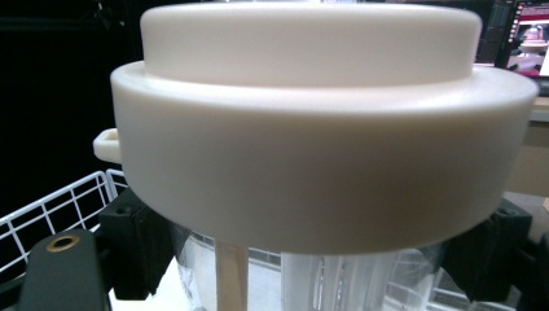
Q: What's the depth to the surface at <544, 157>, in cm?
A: Close to 125.1 cm.
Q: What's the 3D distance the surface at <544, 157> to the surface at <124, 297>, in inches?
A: 67.7 in or so.
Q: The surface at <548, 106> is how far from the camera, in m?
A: The camera is 1.132 m from the surface at <548, 106>.
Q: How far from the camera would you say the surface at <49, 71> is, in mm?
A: Around 1001 mm.
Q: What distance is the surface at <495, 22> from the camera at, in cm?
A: Approximately 145.0 cm.
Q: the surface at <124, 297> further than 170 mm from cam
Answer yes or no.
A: no
